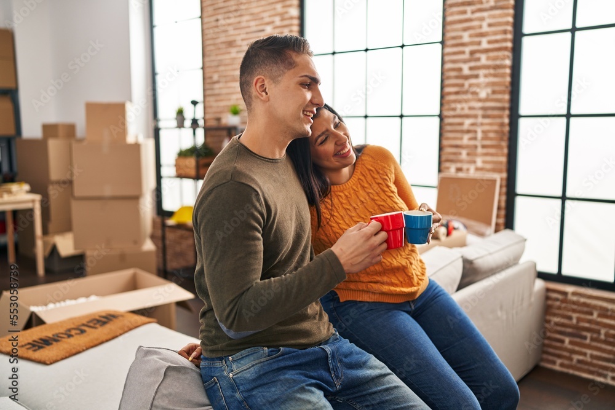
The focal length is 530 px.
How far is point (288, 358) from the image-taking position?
1253 millimetres

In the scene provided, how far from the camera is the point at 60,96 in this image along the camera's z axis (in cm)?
675

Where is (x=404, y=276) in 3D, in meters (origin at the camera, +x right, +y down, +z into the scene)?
(0.31, 0.22, 1.66)

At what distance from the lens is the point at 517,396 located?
1683 mm

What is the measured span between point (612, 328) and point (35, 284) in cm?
501

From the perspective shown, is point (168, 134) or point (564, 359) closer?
point (564, 359)

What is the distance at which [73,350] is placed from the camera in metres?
2.12

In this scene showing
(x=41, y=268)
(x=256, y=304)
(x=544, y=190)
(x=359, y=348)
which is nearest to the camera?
(x=256, y=304)

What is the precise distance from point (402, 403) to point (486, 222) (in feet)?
8.38

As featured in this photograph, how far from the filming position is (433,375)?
1.49 meters

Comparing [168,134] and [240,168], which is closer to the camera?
[240,168]

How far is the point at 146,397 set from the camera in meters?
1.33

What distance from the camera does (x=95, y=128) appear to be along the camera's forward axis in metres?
4.59

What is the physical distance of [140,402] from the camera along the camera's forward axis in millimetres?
1327

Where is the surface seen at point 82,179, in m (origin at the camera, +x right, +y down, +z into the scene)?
(-1.95, -0.22, 4.56)

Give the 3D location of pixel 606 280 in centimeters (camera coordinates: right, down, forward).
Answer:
(191, 49, 337)

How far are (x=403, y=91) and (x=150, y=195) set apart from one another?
3.33 m

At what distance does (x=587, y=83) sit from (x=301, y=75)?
2759 mm

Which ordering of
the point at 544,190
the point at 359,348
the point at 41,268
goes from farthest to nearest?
the point at 41,268, the point at 544,190, the point at 359,348

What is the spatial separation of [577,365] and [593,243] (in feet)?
2.58

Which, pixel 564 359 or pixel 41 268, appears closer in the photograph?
pixel 564 359

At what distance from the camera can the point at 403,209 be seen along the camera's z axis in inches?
67.9

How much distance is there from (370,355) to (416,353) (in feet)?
0.51
